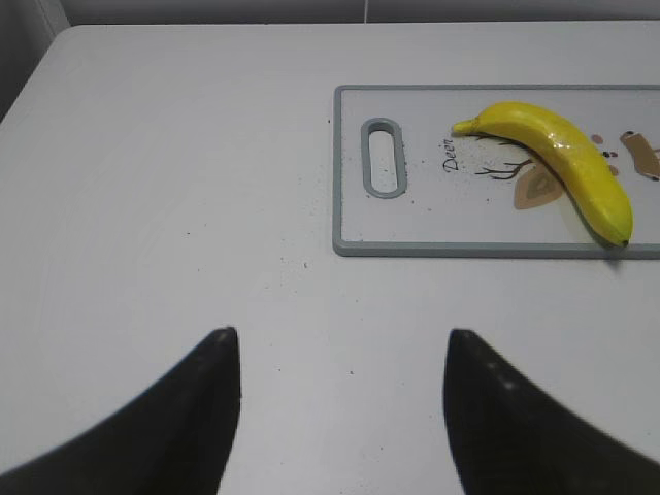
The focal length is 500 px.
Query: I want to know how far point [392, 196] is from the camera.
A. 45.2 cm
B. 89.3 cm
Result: A.
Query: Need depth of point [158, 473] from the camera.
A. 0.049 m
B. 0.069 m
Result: B.
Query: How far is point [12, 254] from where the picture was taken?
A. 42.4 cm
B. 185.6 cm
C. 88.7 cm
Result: A.
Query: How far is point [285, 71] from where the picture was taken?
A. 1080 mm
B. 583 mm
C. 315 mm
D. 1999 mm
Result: B.
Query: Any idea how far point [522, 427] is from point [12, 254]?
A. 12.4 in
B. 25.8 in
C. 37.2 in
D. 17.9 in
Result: D.
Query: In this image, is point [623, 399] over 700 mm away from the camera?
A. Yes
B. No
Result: B.
